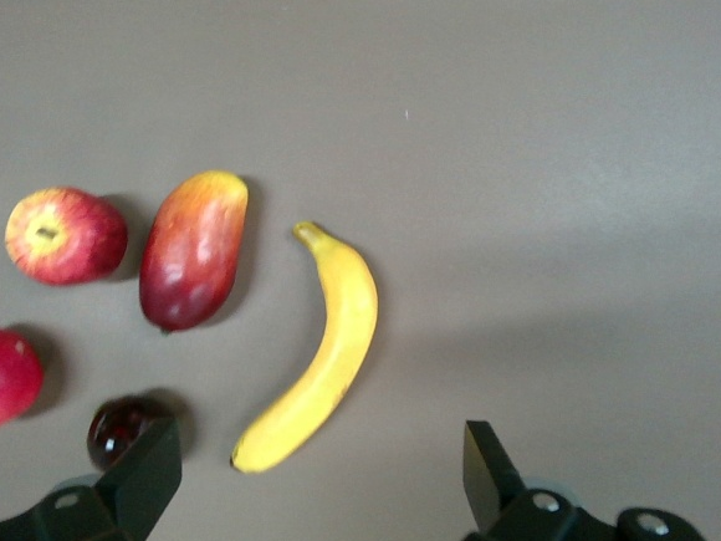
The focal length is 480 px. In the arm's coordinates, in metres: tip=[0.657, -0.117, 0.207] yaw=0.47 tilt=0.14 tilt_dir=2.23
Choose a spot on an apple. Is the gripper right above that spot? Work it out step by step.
Apple: at (65, 233)
Where the gripper would land: (344, 363)
Error right in the image ≈ -0.183 m
Error up in the image ≈ 0.094 m
Image right, in the arm's axes = (cos(yaw), sin(yaw)) = (cos(0.47), sin(0.47)) = (0.892, 0.453)
Image up, in the arm's axes = (-sin(yaw), cos(yaw)) = (-0.453, 0.892)
Move = error right × image right + error up × image up = -0.183 × (0.892, 0.453) + 0.094 × (-0.453, 0.892) = (-0.206, 0.001) m
Target = tip + move = (0.657, -0.117) + (-0.206, 0.001) = (0.451, -0.116) m
Distance to move = √((-0.206)² + 0.001²) = 0.206 m
Lined up (within 0.02 m)? 0.206 ≥ 0.02, so no
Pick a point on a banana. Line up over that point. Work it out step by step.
Banana: at (323, 347)
Where the gripper would land: (344, 363)
Error right in the image ≈ -0.015 m
Error up in the image ≈ 0.011 m
Image right, in the arm's axes = (cos(yaw), sin(yaw)) = (cos(0.47), sin(0.47)) = (0.892, 0.453)
Image up, in the arm's axes = (-sin(yaw), cos(yaw)) = (-0.453, 0.892)
Move = error right × image right + error up × image up = -0.015 × (0.892, 0.453) + 0.011 × (-0.453, 0.892) = (-0.018, 0.003) m
Target = tip + move = (0.657, -0.117) + (-0.018, 0.003) = (0.639, -0.114) m
Distance to move = √((-0.018)² + 0.003²) = 0.018 m
Lined up already (within 0.02 m)? 0.018 < 0.02, so yes
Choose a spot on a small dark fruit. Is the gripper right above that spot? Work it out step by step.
Small dark fruit: at (119, 428)
Where the gripper would land: (344, 363)
Error right in the image ≈ -0.156 m
Error up in the image ≈ -0.040 m
Image right, in the arm's axes = (cos(yaw), sin(yaw)) = (cos(0.47), sin(0.47)) = (0.892, 0.453)
Image up, in the arm's axes = (-sin(yaw), cos(yaw)) = (-0.453, 0.892)
Move = error right × image right + error up × image up = -0.156 × (0.892, 0.453) + (-0.040) × (-0.453, 0.892) = (-0.121, -0.106) m
Target = tip + move = (0.657, -0.117) + (-0.121, -0.106) = (0.536, -0.223) m
Distance to move = √((-0.121)² + (-0.106)²) = 0.161 m
Lined up (within 0.02 m)? 0.161 ≥ 0.02, so no
